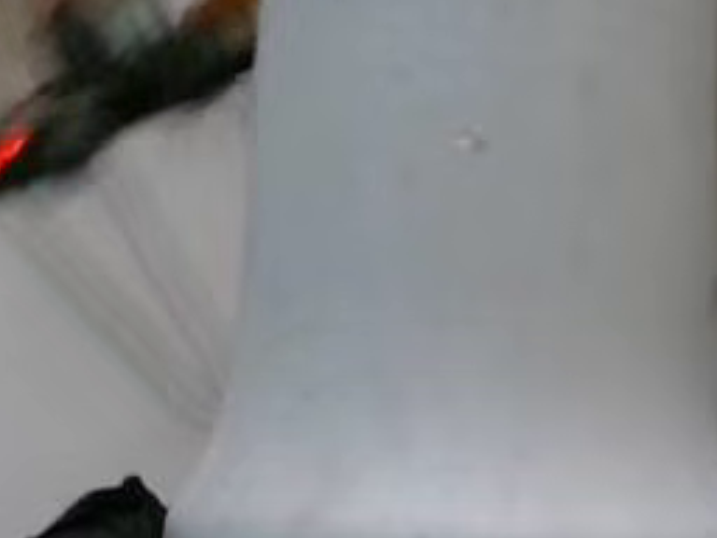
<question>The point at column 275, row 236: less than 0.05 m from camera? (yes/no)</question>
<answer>No.</answer>
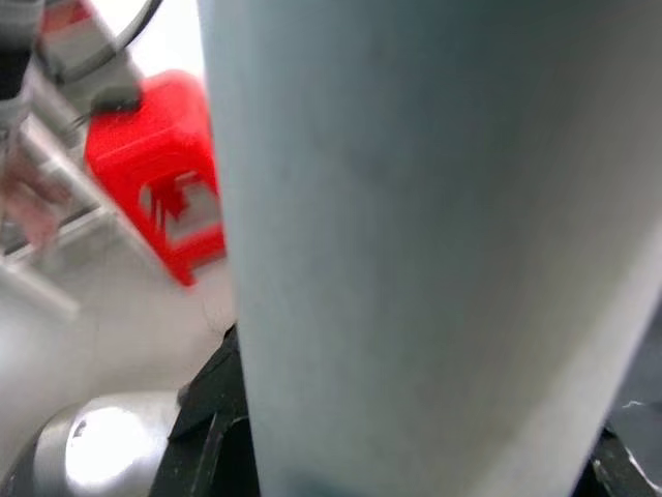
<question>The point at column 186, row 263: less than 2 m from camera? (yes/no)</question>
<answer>Yes.</answer>
